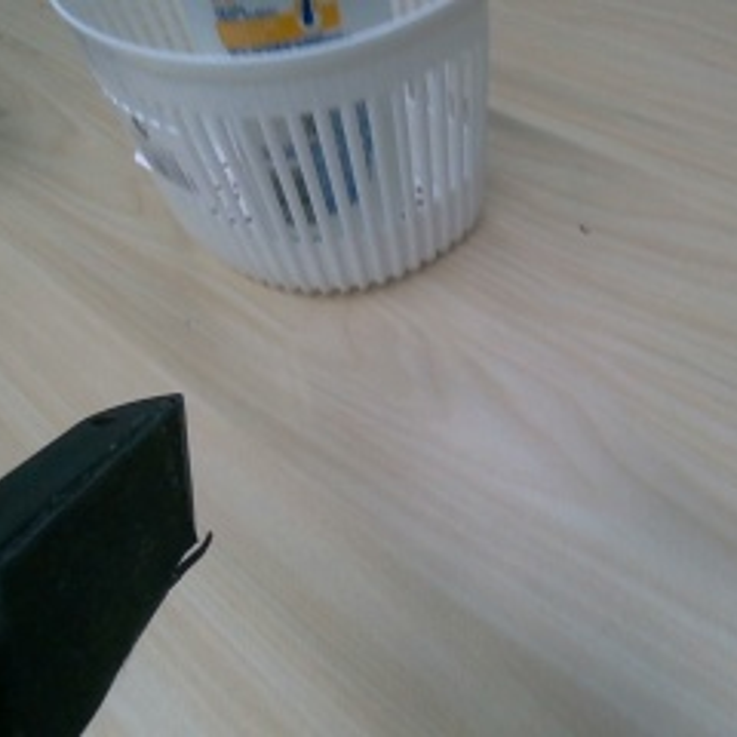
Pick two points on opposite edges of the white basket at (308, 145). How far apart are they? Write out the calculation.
Real span ≈ 12.3 cm
Opposite edges: (136, 145), (483, 145)
Apparent span = 483 - 136 = 347 px
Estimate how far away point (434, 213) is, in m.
0.249
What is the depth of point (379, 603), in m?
0.193
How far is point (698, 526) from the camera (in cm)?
19.9
